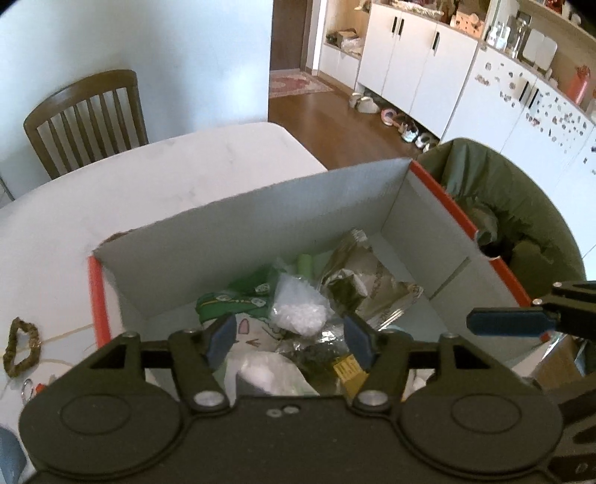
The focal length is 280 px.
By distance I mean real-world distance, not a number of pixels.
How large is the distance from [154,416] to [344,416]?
43 millimetres

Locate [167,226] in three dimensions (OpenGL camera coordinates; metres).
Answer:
(-0.098, 0.021, -0.190)

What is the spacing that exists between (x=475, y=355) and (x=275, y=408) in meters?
0.067

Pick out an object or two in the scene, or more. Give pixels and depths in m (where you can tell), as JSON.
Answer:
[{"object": "wooden chair", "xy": [89, 115]}, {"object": "white table", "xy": [148, 185], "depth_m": 0.367}, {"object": "green jacket", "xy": [522, 208], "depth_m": 0.380}, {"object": "brown hair tie", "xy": [20, 346]}, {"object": "yellow carton", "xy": [346, 368]}, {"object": "green packet", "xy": [231, 303]}]

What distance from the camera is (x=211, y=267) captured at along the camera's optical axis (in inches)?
9.65

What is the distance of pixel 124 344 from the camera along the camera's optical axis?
0.078 metres

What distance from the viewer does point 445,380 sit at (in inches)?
2.51

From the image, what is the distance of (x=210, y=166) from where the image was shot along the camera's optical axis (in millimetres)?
422

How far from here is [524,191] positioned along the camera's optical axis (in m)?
0.372

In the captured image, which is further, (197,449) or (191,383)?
(191,383)

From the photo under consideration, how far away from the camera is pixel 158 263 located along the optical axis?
20.6 cm

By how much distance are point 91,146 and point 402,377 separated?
3.542 ft

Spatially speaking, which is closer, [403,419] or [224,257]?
[403,419]

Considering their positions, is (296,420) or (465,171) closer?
(296,420)

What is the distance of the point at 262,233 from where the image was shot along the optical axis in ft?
0.816

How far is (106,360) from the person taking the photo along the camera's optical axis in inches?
2.73

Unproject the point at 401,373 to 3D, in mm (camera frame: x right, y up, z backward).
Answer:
(29, -34, -71)
